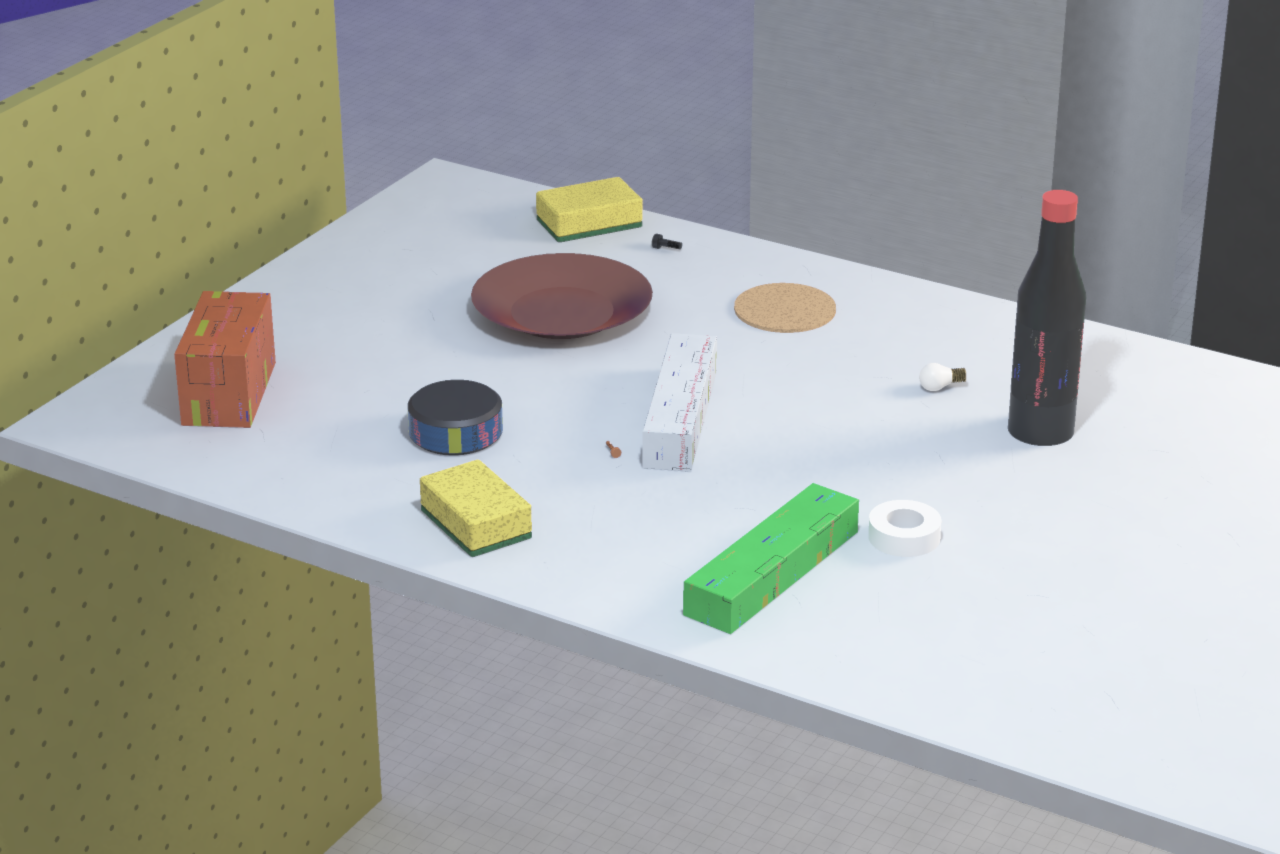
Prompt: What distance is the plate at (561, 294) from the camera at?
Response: It's roughly 2.69 meters from the lens.

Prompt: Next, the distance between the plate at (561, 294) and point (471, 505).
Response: Roughly 0.45 meters.

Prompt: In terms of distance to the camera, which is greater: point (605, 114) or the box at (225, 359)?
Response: Point (605, 114), I'd say.

